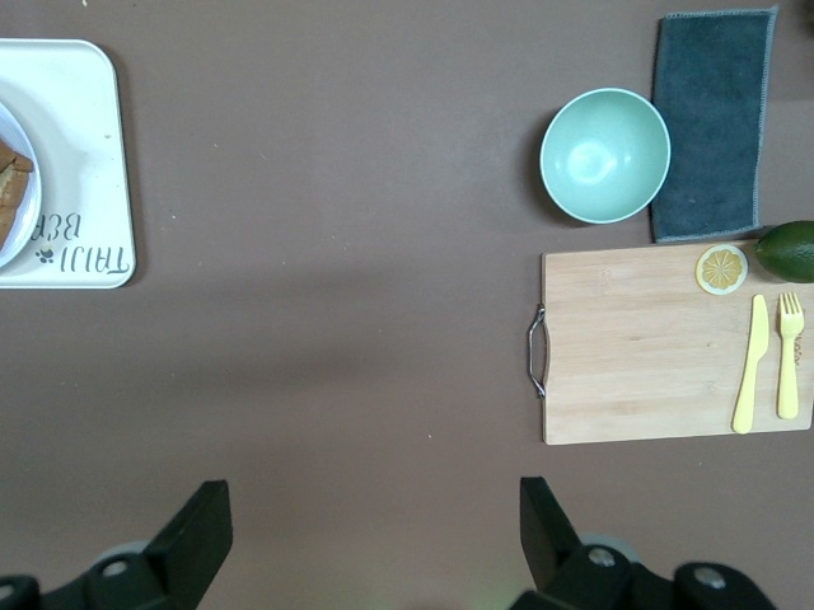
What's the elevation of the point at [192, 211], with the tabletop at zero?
0.0 cm
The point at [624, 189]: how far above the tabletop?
2.3 cm
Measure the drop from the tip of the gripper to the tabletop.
41.7 cm
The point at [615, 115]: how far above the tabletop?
2.6 cm
